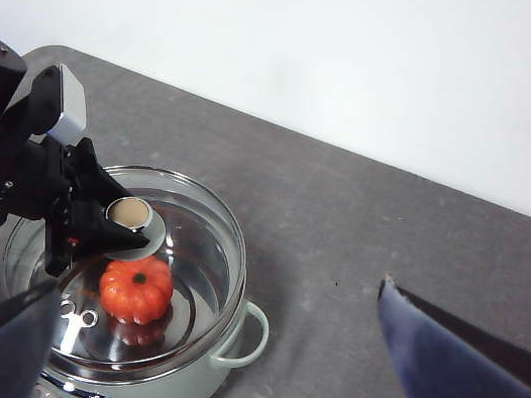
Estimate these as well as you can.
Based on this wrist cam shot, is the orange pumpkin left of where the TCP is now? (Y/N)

Y.

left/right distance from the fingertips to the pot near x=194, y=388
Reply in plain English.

2.5 cm left.

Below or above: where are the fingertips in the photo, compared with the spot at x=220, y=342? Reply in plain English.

In the photo, the fingertips are above the spot at x=220, y=342.

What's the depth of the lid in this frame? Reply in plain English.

The camera is 53.2 cm from the lid.

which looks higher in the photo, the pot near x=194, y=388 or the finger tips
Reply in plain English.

The finger tips are higher in the photo.

